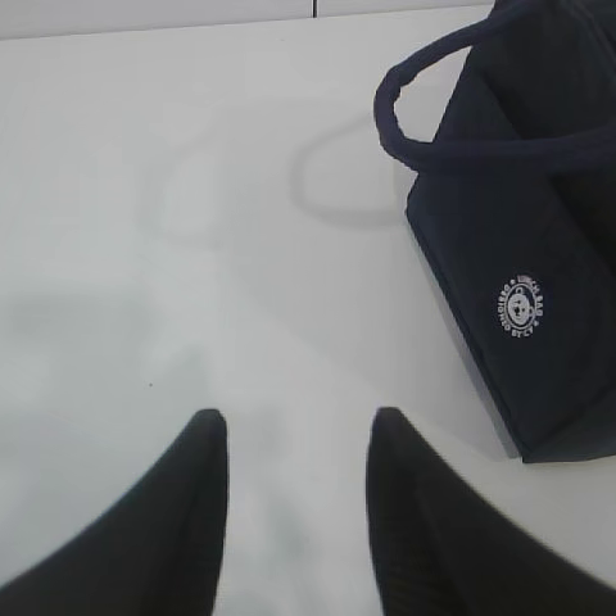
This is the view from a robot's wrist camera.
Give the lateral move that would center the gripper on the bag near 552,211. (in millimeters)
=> Right by 124 mm.
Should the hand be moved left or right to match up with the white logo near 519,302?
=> Right.
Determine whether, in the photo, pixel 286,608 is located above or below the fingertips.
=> Below.
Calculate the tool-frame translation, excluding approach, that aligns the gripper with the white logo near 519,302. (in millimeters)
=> Right by 121 mm, down by 54 mm.
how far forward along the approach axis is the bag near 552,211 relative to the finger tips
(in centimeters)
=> 20.0 cm.
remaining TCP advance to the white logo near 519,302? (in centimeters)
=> 21.7 cm.
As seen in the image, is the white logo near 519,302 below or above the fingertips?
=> Above.
